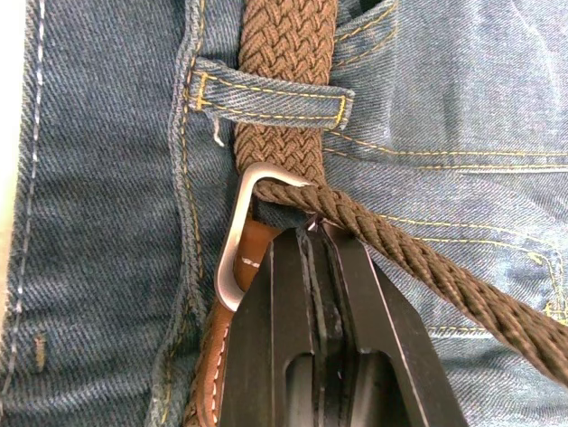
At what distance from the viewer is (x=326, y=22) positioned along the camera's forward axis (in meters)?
0.104

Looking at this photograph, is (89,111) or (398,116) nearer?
(89,111)

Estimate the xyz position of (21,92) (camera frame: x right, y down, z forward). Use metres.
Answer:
(-0.062, -0.029, 0.083)

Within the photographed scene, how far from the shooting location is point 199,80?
94 mm

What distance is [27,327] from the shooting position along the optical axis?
8.2 centimetres

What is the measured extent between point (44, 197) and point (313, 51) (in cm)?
8.1

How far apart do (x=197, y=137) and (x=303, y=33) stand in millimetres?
43

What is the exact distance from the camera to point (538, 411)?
0.145 meters

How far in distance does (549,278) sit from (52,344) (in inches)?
7.45

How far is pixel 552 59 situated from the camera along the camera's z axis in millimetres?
178

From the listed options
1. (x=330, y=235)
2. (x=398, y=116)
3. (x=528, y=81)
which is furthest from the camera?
(x=528, y=81)

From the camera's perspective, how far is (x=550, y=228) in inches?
6.31

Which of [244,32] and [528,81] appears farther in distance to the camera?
[528,81]

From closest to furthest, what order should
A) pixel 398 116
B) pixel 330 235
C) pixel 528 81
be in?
1. pixel 330 235
2. pixel 398 116
3. pixel 528 81

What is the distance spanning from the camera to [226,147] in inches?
4.03

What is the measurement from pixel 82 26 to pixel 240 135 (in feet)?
0.153

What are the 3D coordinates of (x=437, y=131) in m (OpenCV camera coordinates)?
(0.059, -0.032, 0.136)

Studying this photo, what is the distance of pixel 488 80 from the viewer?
155mm

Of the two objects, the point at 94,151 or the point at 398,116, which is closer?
the point at 94,151

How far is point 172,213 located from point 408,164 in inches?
3.29

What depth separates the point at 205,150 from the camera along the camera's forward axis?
0.098 m

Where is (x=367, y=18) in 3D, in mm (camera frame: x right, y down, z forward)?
(27, -63, 113)

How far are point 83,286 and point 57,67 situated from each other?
54mm
